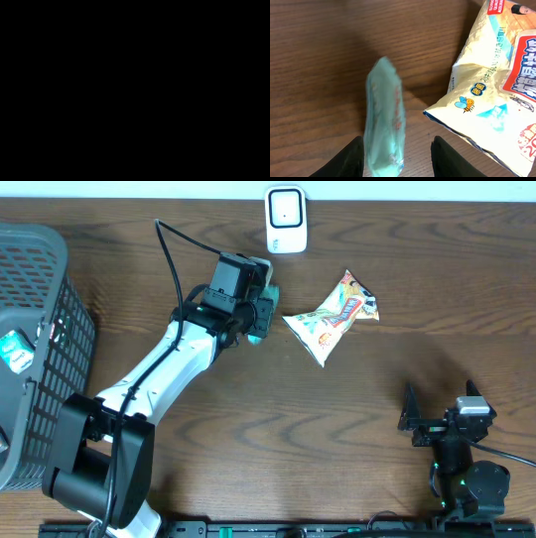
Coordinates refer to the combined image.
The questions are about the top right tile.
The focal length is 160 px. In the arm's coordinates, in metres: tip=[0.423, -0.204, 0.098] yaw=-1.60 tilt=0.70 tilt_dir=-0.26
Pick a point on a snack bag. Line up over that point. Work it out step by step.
Snack bag: at (504, 83)
Spot straight below the gripper: (380, 134)
Error right in the image ~ 0.124 m
Error up in the image ~ 0.055 m
Image right, in the arm's axes = (cos(yaw), sin(yaw)) = (cos(-1.60), sin(-1.60)) = (-0.029, -1.000)
Image up, in the arm's axes = (-sin(yaw), cos(yaw)) = (1.000, -0.029)
Move = error right * image right + error up * image up = 0.124 * (-0.029, -1.000) + 0.055 * (1.000, -0.029) = (0.051, -0.126) m
Target = tip + move = (0.423, -0.204) + (0.051, -0.126) = (0.474, -0.330) m
Distance to move = sqrt(0.051**2 + (-0.126)**2) = 0.136 m
Already lined up (within 0.02 m)? 0.136 >= 0.02, so no
